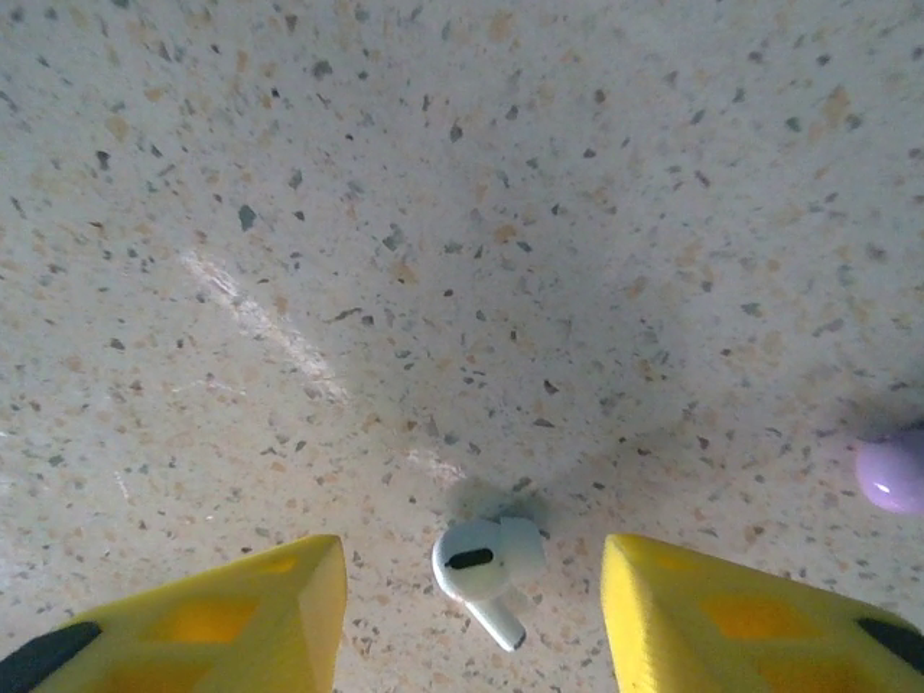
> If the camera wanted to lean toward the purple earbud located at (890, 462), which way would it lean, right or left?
right
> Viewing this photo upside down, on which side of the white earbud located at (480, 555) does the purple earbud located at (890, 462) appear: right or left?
left
